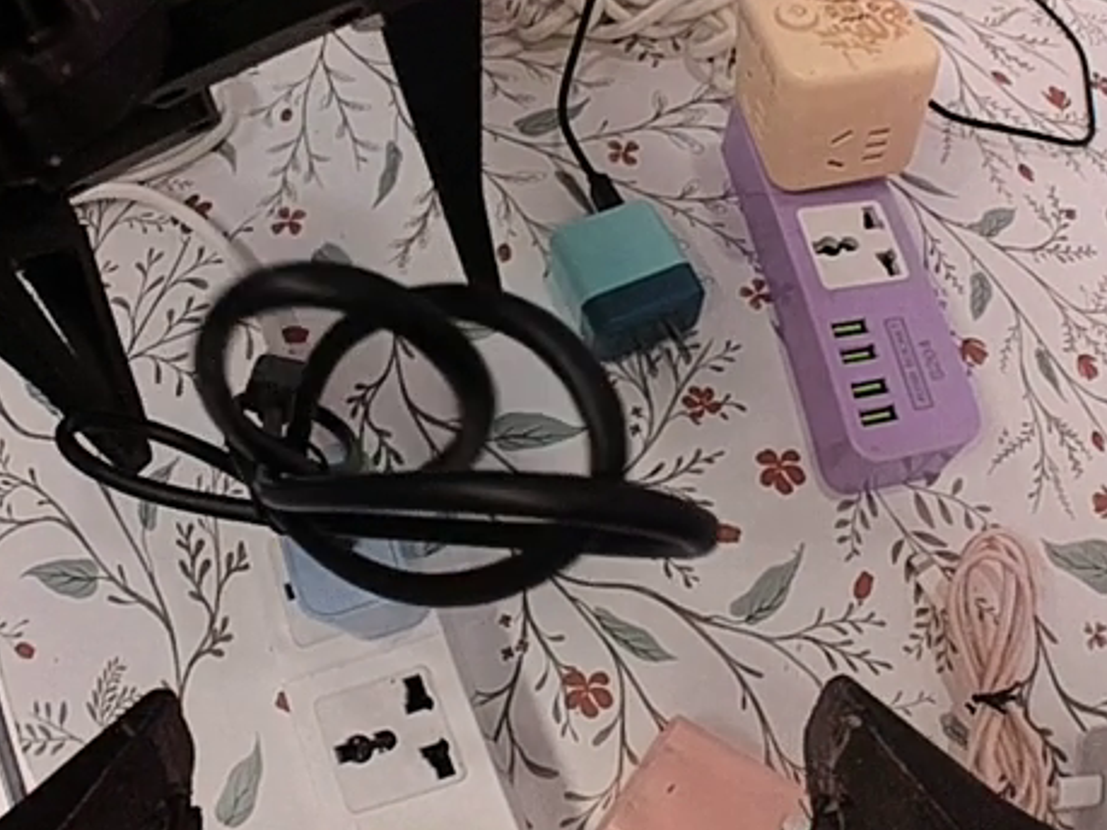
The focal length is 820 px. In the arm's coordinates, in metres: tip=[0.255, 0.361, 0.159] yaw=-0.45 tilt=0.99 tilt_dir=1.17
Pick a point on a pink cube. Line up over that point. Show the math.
Pink cube: at (703, 809)
Going straight down, the gripper lands at: (541, 753)
Error right in the picture ≈ 0.043 m
Error up in the picture ≈ -0.019 m
Picture right, in the arm's axes = (cos(yaw), sin(yaw)) = (cos(-0.45), sin(-0.45)) = (0.900, -0.435)
Picture up, in the arm's axes = (-sin(yaw), cos(yaw)) = (0.435, 0.900)
Move = error right × picture right + error up × picture up = 0.043 × (0.900, -0.435) + (-0.019) × (0.435, 0.900) = (0.030, -0.036) m
Target = tip + move = (0.255, 0.361) + (0.030, -0.036) = (0.285, 0.325) m
Length of the move = √(0.030² + (-0.036)²) = 0.047 m
Lined up to begin with (within 0.02 m)? 0.047 ≥ 0.02, so no
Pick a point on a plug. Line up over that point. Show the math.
Plug: at (625, 285)
Going straight down, the gripper lands at: (541, 753)
Error right in the picture ≈ 0.035 m
Error up in the picture ≈ 0.144 m
Picture right, in the arm's axes = (cos(yaw), sin(yaw)) = (cos(-0.45), sin(-0.45)) = (0.900, -0.435)
Picture up, in the arm's axes = (-sin(yaw), cos(yaw)) = (0.435, 0.900)
Move = error right × picture right + error up × picture up = 0.035 × (0.900, -0.435) + 0.144 × (0.435, 0.900) = (0.094, 0.114) m
Target = tip + move = (0.255, 0.361) + (0.094, 0.114) = (0.349, 0.475) m
Length of the move = √(0.094² + 0.114²) = 0.148 m
Lined up to begin with (within 0.02 m)? 0.148 ≥ 0.02, so no
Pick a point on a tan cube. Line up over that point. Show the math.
Tan cube: at (835, 61)
Going straight down, the gripper lands at: (541, 753)
Error right in the picture ≈ 0.103 m
Error up in the picture ≈ 0.178 m
Picture right, in the arm's axes = (cos(yaw), sin(yaw)) = (cos(-0.45), sin(-0.45)) = (0.900, -0.435)
Picture up, in the arm's axes = (-sin(yaw), cos(yaw)) = (0.435, 0.900)
Move = error right × picture right + error up × picture up = 0.103 × (0.900, -0.435) + 0.178 × (0.435, 0.900) = (0.170, 0.115) m
Target = tip + move = (0.255, 0.361) + (0.170, 0.115) = (0.425, 0.476) m
Length of the move = √(0.170² + 0.115²) = 0.205 m
Lined up to begin with (within 0.02 m)? 0.205 ≥ 0.02, so no
